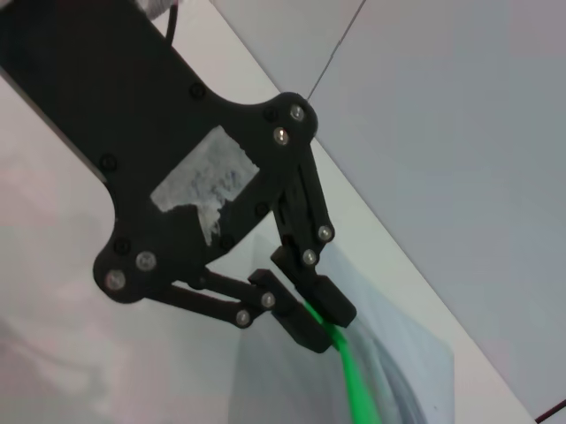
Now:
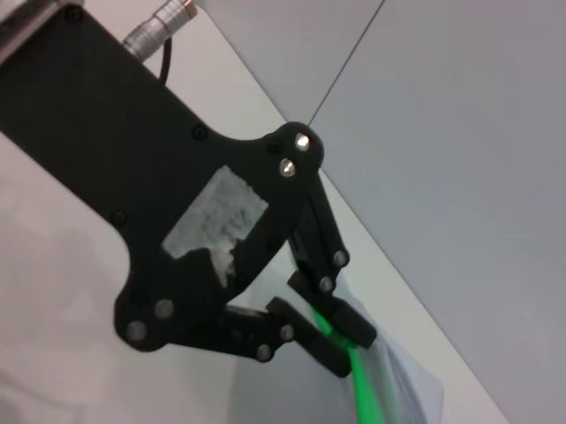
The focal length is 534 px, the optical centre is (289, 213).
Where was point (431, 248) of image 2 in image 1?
[433, 220]
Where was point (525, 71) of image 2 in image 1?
[529, 33]
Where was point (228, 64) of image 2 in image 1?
[225, 40]
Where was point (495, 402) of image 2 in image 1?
[499, 372]
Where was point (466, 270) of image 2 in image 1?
[469, 241]
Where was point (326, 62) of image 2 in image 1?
[325, 33]
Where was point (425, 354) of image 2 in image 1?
[429, 326]
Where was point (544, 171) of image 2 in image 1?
[548, 136]
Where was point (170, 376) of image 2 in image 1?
[172, 346]
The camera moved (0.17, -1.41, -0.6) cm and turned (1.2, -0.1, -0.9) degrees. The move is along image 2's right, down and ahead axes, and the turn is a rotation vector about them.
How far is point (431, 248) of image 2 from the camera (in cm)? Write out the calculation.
Same point in image 1: (433, 220)
Lens distortion: small
With the camera's turn undone = (433, 220) rotated by (-1.2, 0.1, 0.9) degrees = (434, 233)
Disparity in y = 233 - 248 = -15 px
Pixels from centre = 233 - 213 = 20 px
Depth = (focal length × move down - pixels from centre × move ahead) / disparity = (534 × (-1.41) - 20 × (-0.6)) / (-15) = (-752.94 - (-12)) / (-15) = -740.94 / (-15) = 49.4 cm
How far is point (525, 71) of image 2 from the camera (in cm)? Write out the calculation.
Same point in image 1: (529, 33)
Lens distortion: small
With the camera's turn undone = (529, 33) rotated by (-1.2, 0.1, 0.9) degrees = (531, 49)
Disparity in y = 49 - 71 = -22 px
Pixels from centre = 49 - 213 = -164 px
Depth = (focal length × move down - pixels from centre × move ahead) / disparity = (534 × (-1.41) - (-164) × (-0.6)) / (-22) = (-752.94 - 98.4) / (-22) = -851.34 / (-22) = 38.7 cm
